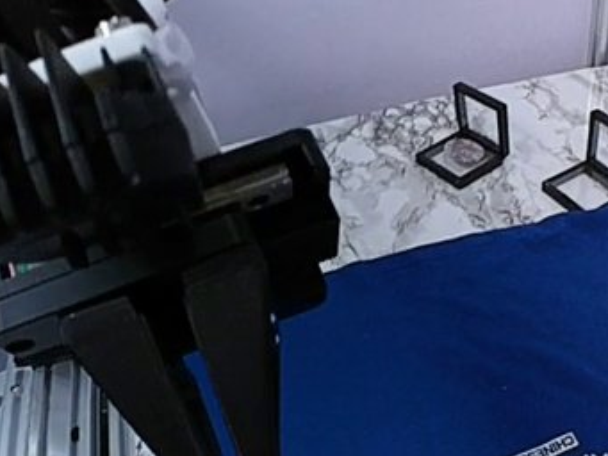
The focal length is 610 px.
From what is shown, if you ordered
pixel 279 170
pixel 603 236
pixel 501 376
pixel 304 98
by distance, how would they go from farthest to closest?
pixel 304 98 > pixel 603 236 > pixel 501 376 > pixel 279 170

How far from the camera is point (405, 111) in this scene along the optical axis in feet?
2.440

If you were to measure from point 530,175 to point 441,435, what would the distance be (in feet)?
1.066

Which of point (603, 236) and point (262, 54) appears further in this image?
point (262, 54)

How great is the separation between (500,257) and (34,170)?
1.678ft

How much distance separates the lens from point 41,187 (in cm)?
6.8

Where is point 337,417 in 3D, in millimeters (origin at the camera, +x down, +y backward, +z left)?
(140, -436, -26)

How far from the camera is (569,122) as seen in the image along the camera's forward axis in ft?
2.250

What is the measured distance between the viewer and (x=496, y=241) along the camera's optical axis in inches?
21.62

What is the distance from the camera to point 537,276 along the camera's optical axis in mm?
509

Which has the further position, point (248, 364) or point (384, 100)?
point (384, 100)

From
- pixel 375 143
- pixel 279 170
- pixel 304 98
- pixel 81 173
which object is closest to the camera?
pixel 81 173

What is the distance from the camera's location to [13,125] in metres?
0.070

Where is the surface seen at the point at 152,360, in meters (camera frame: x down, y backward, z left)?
(0.030, -0.134, 0.034)

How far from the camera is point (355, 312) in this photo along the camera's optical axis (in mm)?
509

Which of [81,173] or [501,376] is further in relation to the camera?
[501,376]

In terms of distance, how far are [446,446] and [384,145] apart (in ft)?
1.255

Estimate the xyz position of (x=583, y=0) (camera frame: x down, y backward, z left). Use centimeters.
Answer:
(-32.3, -76.7, -40.2)

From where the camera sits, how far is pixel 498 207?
23.16 inches

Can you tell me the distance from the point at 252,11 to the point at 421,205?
11.86 inches

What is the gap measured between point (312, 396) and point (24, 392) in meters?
0.270

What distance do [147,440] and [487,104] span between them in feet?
1.816

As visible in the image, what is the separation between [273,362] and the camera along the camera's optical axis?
14.0cm
